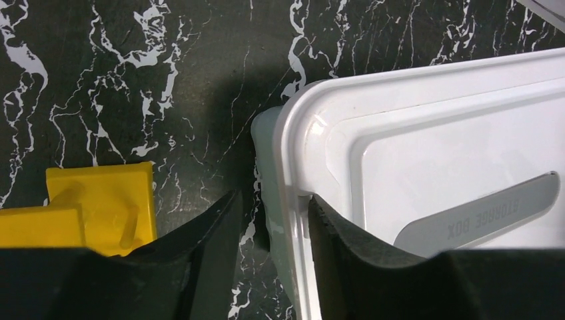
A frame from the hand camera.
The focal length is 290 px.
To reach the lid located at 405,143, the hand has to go right.
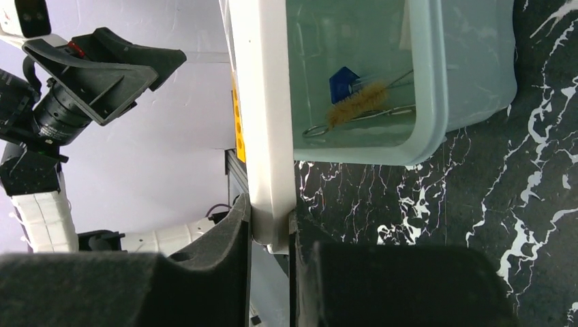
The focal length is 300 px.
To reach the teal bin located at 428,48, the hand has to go right.
